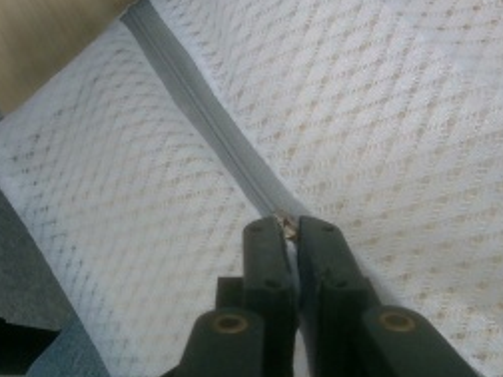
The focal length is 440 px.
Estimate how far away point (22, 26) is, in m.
0.214
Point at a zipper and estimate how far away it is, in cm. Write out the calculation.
Pixel: (206, 112)
Edges: (196, 128), (223, 107)
Size in pixels = √((223 − 196)² + (128 − 107)²) = 34 px
Physical size ≈ 1.3 cm
Depth = focal length × physical size / size in pixels = 440 × 1.3 / 34 = 16.8 cm
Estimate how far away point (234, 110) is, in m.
0.162
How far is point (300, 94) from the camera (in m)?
0.150
